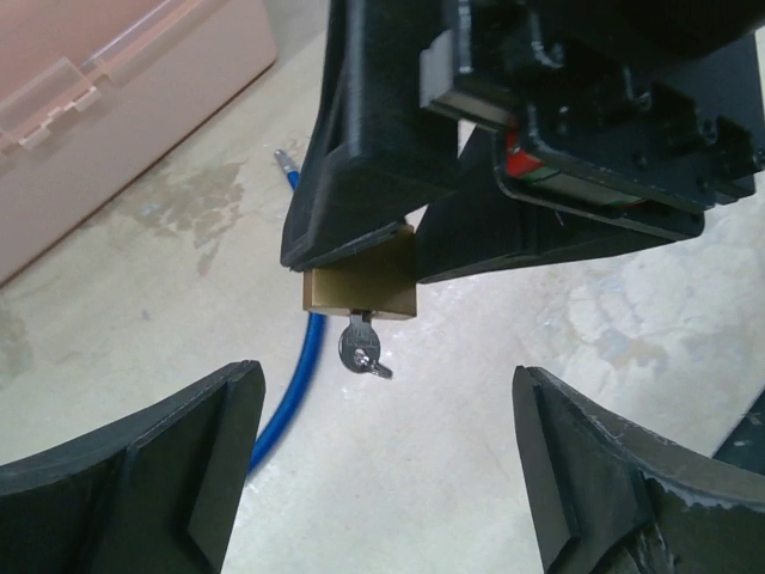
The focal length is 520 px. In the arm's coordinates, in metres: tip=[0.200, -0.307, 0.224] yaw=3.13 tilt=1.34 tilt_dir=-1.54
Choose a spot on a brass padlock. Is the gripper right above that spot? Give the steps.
Brass padlock: at (365, 284)
Spot straight below the gripper: (445, 482)
Gap right in the image ≈ -0.004 m
Gap up in the image ≈ 0.025 m
Image right, in the arm's axes = (cos(yaw), sin(yaw)) = (cos(3.13), sin(3.13)) = (-1.000, 0.012)
Image up, in the arm's axes = (-sin(yaw), cos(yaw)) = (-0.012, -1.000)
Move = gap right · image right + gap up · image up = -0.004 · (-1.000, 0.012) + 0.025 · (-0.012, -1.000) = (0.004, -0.025) m
Goal = tip + move = (0.200, -0.307) + (0.004, -0.025) = (0.204, -0.332) m
Length of the move = √(0.004² + (-0.025)²) = 0.025 m
Lined up (within 0.02 m)? 0.025 ≥ 0.02, so no
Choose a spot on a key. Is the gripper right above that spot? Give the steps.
Key: at (357, 341)
Spot straight below the gripper: (445, 482)
Gap right in the image ≈ -0.006 m
Gap up in the image ≈ 0.008 m
Image right, in the arm's axes = (cos(yaw), sin(yaw)) = (cos(3.13), sin(3.13)) = (-1.000, 0.012)
Image up, in the arm's axes = (-sin(yaw), cos(yaw)) = (-0.012, -1.000)
Move = gap right · image right + gap up · image up = -0.006 · (-1.000, 0.012) + 0.008 · (-0.012, -1.000) = (0.006, -0.008) m
Goal = tip + move = (0.200, -0.307) + (0.006, -0.008) = (0.206, -0.315) m
Length of the move = √(0.006² + (-0.008)²) = 0.010 m
Lined up (within 0.02 m)? 0.010 < 0.02, so yes
